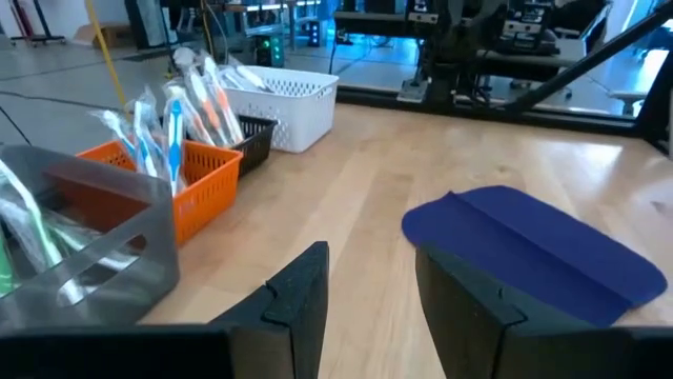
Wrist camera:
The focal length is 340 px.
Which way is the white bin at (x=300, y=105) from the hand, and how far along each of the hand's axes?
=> 63 mm to the left, 10 mm up and 367 mm forward
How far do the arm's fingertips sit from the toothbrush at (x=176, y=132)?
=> Approximately 338 mm
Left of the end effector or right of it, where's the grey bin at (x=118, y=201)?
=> Left
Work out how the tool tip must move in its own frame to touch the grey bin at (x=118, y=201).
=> 195 mm to the left, 47 mm down and 165 mm forward
